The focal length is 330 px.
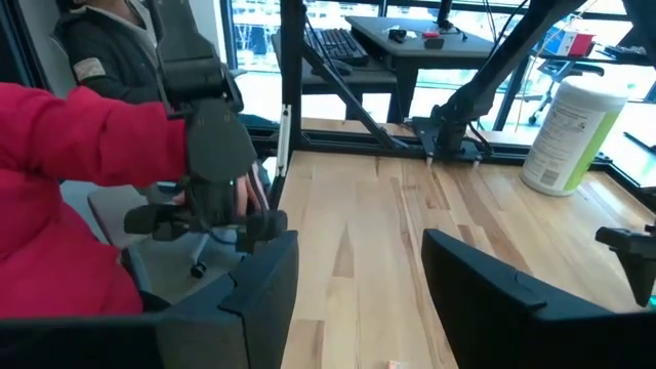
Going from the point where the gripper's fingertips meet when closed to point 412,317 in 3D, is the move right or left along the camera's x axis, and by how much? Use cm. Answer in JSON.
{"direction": "right", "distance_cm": 8.9}

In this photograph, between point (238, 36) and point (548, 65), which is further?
point (238, 36)

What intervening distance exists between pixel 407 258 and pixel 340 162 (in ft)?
0.945

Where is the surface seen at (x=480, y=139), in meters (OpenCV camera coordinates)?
(0.347, -0.104, 0.789)

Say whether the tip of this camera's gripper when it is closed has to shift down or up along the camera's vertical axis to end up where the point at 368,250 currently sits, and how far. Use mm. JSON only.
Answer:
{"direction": "down", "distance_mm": 85}

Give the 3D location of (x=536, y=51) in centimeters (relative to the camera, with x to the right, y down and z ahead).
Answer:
(133.4, -87.1, 216.9)

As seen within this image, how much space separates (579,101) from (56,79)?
2800 millimetres

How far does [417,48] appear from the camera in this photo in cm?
103.6

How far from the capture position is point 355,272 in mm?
476

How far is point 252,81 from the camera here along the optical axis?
348.3 centimetres

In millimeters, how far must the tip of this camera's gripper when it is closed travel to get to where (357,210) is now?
486

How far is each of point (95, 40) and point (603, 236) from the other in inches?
56.68

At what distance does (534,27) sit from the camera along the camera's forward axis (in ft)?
1.723

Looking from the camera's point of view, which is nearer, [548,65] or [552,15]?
[552,15]

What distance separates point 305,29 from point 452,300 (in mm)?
625

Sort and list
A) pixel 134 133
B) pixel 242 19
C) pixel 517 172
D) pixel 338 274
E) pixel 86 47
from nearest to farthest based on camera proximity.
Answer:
pixel 134 133 < pixel 338 274 < pixel 517 172 < pixel 86 47 < pixel 242 19

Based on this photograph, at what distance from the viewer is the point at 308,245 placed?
514mm

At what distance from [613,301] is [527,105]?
3.351 metres

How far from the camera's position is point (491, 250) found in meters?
0.529

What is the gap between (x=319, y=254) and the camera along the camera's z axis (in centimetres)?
49.9

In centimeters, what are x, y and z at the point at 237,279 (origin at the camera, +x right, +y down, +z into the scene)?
(-2.1, 2.0, 7.1)

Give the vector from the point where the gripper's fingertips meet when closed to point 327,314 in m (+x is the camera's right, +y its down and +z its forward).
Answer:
(-0.020, 0.146, 0.308)

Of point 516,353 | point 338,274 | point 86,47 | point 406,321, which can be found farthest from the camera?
point 86,47

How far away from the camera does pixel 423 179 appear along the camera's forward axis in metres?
0.691

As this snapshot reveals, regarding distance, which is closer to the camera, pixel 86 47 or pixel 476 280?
pixel 476 280

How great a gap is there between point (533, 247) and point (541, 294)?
0.565 meters

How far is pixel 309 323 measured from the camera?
40.5cm
